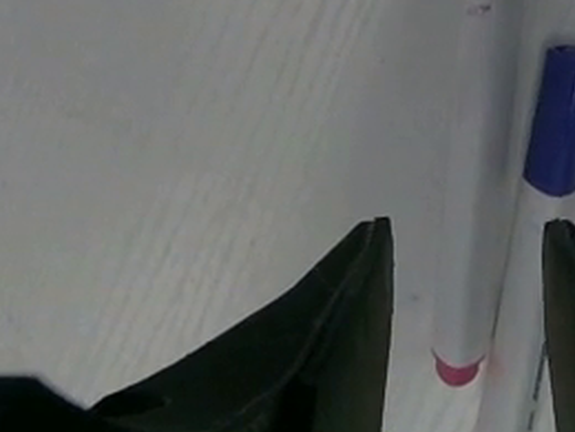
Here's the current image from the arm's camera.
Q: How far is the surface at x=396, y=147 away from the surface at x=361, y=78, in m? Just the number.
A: 0.017
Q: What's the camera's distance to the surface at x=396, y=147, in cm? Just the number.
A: 19.5
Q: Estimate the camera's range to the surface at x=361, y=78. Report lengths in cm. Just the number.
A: 19.1
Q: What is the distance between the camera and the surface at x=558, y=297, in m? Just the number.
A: 0.115
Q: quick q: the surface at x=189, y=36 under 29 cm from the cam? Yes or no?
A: yes
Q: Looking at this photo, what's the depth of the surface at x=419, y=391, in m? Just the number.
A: 0.216
